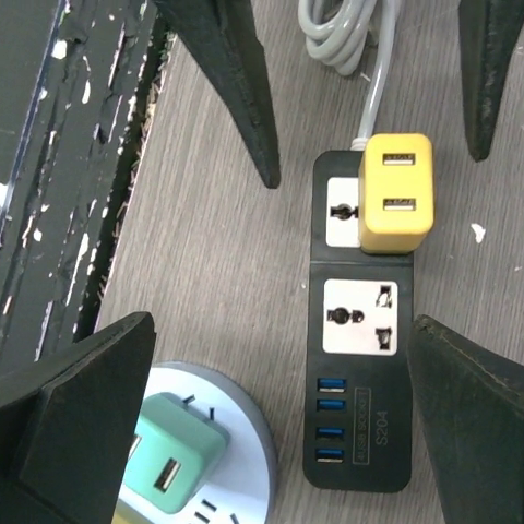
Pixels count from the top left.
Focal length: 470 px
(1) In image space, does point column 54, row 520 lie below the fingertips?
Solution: Yes.
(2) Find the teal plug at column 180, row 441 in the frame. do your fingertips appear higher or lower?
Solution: Higher.
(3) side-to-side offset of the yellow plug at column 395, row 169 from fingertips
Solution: 0.045 m right.
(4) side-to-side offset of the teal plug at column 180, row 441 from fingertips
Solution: 0.036 m left.
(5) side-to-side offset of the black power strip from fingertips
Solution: 0.038 m right.
